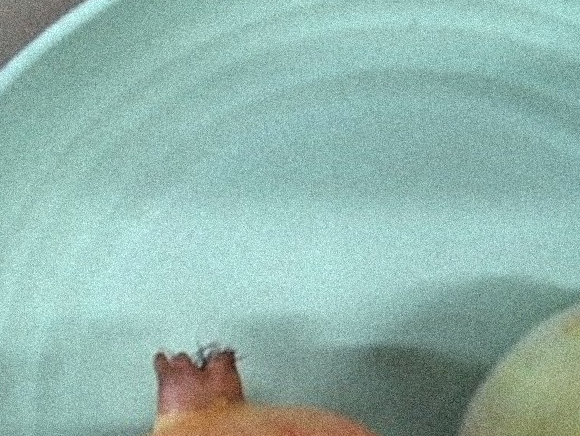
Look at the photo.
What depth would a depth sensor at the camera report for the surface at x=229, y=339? Roughly 7.5 inches
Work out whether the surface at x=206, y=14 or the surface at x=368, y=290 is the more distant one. The surface at x=368, y=290
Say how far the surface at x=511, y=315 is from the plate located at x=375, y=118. Roughly 2.1 inches
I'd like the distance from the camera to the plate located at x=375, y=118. Roughly 7.1 inches
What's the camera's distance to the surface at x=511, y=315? Roughly 7.6 inches
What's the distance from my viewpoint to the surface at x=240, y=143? Roughly 7.1 inches
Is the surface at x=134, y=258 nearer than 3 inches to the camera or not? No
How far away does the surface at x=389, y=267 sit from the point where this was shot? Roughly 7.4 inches
